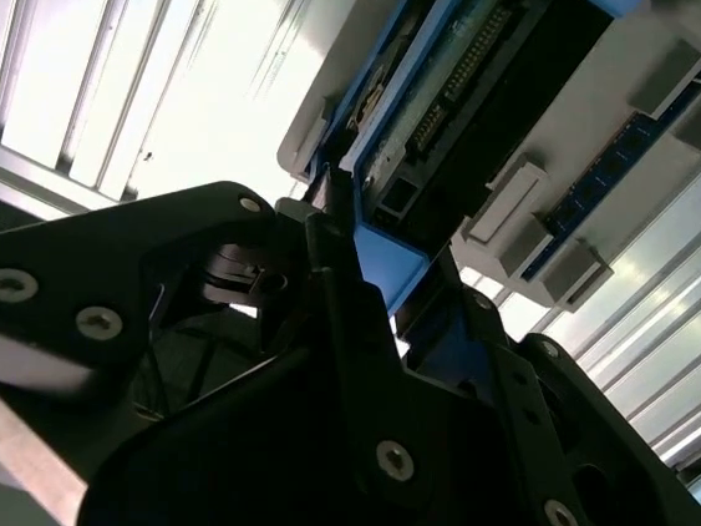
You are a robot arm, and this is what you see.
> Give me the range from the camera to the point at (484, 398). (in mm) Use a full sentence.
From where the picture was taken, the point at (484, 398) is about 94 millimeters away.
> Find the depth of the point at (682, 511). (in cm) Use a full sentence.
The distance from the camera to the point at (682, 511) is 8.6 centimeters.
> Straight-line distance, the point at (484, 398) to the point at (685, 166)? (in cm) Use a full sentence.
A string stretched from the point at (484, 398) to the point at (685, 166) would measure 26.5 centimeters.
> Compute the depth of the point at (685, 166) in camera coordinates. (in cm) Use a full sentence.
The distance from the camera to the point at (685, 166) is 28.2 centimeters.
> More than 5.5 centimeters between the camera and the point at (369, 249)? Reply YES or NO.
YES
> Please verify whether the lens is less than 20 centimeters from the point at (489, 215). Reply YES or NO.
NO
